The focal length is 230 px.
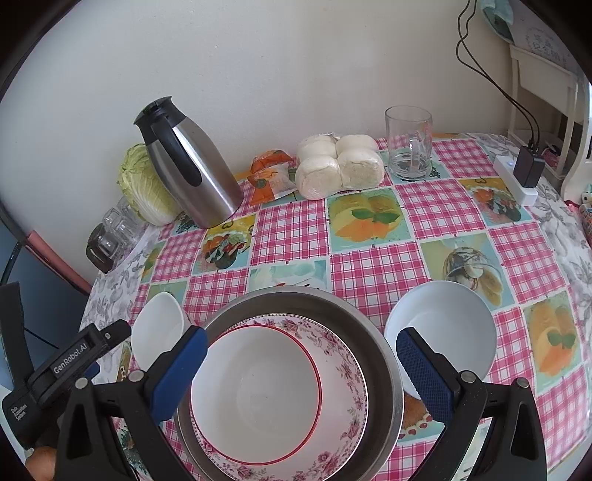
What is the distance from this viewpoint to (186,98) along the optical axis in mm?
375

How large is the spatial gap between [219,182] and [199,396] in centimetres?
35.1

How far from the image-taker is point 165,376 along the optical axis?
6.6cm

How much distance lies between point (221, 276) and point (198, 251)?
3.72 inches

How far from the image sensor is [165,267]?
1.333ft

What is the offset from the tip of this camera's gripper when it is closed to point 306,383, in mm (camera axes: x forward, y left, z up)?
(69, -5, -83)

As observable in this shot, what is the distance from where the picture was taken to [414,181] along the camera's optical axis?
342 millimetres

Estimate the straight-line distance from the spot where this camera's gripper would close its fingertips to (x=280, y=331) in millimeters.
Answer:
44

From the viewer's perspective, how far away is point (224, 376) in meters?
0.205

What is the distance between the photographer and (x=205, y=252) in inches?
15.38

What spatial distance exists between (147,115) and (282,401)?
43.7cm

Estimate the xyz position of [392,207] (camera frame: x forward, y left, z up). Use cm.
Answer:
(31.8, -13.9, 8.1)

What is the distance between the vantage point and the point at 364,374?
166mm

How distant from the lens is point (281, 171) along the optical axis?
401 mm

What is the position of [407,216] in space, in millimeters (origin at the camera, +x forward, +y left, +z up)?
(300, -155, 65)

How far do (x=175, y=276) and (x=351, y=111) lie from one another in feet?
1.669

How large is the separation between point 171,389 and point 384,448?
0.503 feet

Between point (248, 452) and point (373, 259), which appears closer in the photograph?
point (248, 452)

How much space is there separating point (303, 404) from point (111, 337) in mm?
184

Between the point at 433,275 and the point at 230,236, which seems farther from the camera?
the point at 230,236

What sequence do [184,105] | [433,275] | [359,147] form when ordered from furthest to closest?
1. [184,105]
2. [359,147]
3. [433,275]

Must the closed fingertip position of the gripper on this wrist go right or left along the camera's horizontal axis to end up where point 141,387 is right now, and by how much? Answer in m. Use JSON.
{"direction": "left", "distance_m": 0.058}

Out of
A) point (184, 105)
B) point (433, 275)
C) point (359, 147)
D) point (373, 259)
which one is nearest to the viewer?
point (433, 275)

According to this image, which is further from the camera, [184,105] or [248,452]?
[184,105]

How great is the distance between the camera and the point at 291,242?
0.340 metres

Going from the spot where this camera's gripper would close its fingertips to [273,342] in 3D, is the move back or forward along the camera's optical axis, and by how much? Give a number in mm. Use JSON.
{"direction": "forward", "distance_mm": 61}

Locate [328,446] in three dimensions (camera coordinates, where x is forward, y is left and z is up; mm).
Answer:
(148, -24, -161)
